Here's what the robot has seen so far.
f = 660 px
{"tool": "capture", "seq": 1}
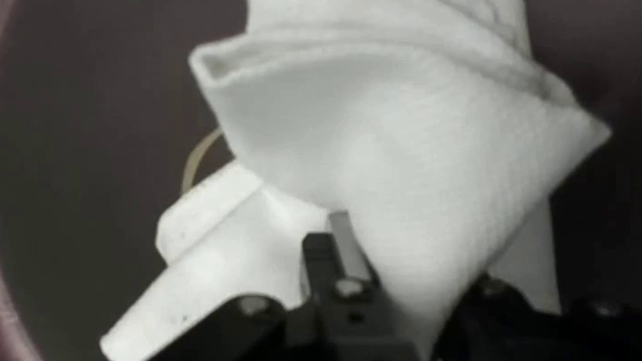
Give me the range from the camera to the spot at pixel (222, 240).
approx. 7.0 inches
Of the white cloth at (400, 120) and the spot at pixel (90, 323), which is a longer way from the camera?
the spot at pixel (90, 323)
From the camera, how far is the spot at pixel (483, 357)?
approx. 4.6 inches
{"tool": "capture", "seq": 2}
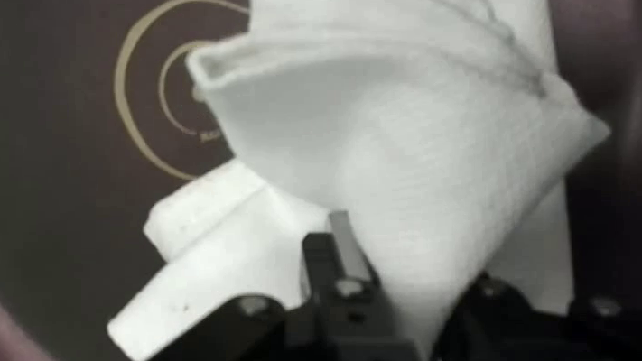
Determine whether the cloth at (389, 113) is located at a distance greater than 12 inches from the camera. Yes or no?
no
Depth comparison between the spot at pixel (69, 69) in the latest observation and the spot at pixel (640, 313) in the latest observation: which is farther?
the spot at pixel (69, 69) in the latest observation
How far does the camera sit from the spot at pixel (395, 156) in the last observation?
approx. 5.6 inches
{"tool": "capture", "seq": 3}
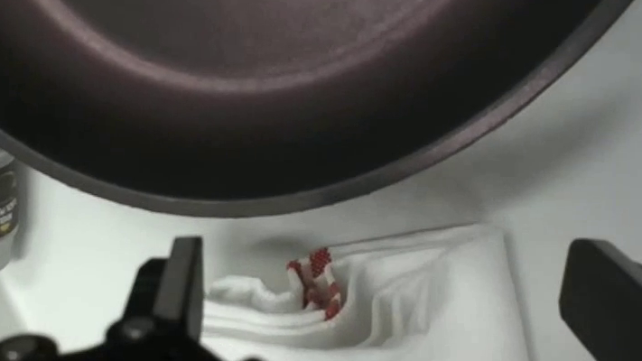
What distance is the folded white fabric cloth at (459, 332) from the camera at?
approx. 10.6 inches
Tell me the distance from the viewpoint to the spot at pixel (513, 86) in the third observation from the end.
approx. 5.6 inches
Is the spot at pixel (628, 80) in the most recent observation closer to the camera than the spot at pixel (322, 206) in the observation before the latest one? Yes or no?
no
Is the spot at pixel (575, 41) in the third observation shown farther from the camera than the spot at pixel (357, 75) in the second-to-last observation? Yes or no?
yes
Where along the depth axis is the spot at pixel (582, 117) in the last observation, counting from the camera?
approx. 9.5 inches
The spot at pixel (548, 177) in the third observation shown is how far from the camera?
approx. 9.8 inches
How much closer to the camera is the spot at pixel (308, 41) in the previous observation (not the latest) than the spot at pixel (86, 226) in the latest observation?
6.9 inches
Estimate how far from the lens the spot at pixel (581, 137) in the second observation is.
approx. 5.5 inches
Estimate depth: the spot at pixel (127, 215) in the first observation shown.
approx. 8.7 inches
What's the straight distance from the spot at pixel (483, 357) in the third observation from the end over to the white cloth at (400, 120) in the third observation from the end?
approx. 2.0 inches
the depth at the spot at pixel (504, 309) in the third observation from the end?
approx. 5.0 inches
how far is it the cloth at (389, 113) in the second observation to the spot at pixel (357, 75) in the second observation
approx. 0.4 inches
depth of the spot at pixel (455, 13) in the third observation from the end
approx. 5.6 inches
